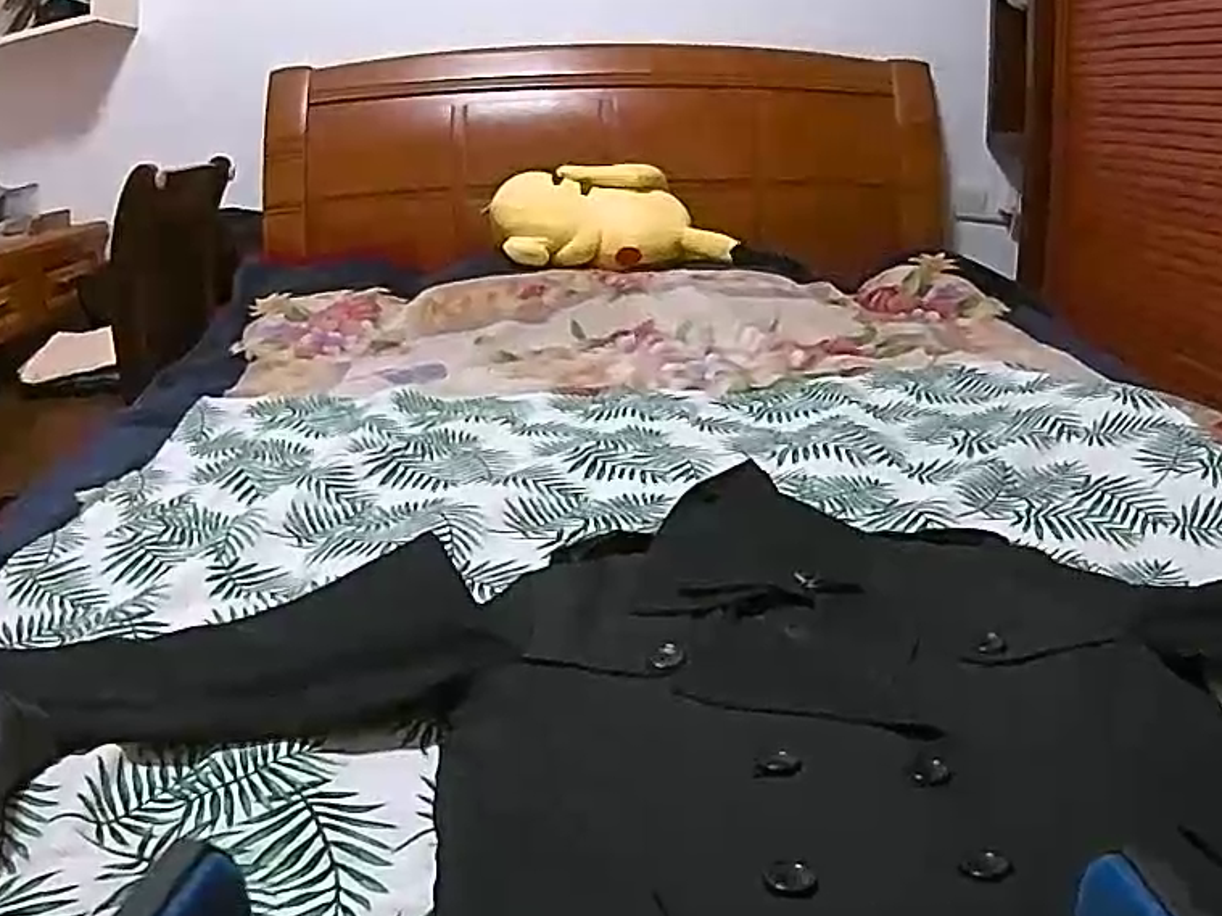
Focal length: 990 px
[request] If the wooden headboard seen at (x=815, y=160) swapped spots with whatever lies at the centre of the frame, would the wooden headboard seen at (x=815, y=160) head left or right?
[reply] left
[request] From the camera's own point of view, is the wooden headboard seen at (x=815, y=160) toward its right or left?
[reply] right
